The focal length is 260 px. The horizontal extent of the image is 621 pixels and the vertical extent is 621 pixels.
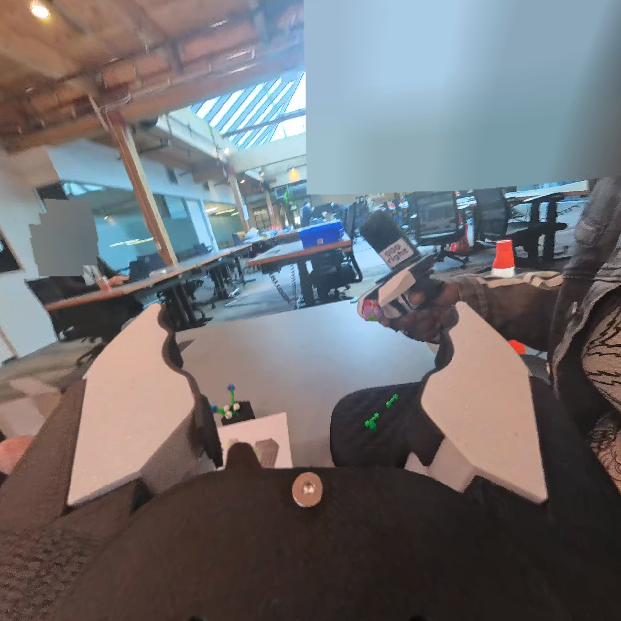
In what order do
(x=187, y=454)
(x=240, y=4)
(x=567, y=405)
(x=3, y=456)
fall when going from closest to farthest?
1. (x=187, y=454)
2. (x=567, y=405)
3. (x=3, y=456)
4. (x=240, y=4)

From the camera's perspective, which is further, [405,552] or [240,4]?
[240,4]

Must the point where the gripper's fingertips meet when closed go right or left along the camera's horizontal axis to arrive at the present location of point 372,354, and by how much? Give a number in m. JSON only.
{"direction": "right", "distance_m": 0.109}

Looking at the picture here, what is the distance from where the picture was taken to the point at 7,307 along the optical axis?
3.77 m

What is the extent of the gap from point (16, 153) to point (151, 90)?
8.147 ft

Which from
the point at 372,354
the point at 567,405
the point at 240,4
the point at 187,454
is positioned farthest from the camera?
the point at 240,4

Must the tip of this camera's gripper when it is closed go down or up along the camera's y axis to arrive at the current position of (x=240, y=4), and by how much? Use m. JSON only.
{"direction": "up", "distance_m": 3.509}

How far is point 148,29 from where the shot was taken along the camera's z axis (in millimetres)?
2922

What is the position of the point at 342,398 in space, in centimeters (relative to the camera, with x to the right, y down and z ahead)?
(4.2, 11.4, 33.6)

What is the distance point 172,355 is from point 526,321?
15.32 inches

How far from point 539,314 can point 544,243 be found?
294.8 centimetres

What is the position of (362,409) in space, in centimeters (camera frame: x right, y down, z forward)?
(6.2, 11.7, 30.8)

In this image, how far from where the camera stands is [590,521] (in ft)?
0.16

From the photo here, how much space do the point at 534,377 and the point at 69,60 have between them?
210.49 inches

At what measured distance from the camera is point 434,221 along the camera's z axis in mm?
3134

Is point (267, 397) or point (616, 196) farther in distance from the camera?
point (267, 397)

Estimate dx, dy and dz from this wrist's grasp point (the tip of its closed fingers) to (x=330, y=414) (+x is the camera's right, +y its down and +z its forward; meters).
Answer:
(0.026, 0.145, 0.196)

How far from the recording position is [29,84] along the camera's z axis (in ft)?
11.21

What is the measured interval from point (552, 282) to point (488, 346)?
341mm

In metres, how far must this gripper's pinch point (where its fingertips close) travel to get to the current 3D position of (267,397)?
0.31

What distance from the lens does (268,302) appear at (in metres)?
3.58

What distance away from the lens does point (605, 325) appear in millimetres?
168

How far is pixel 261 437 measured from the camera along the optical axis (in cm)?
25.1

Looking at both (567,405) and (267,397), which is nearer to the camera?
(567,405)

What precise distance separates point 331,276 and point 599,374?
6.959ft

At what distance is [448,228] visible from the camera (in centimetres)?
308.0

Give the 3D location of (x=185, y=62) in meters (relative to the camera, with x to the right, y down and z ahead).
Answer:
(-1.662, -3.304, 3.472)
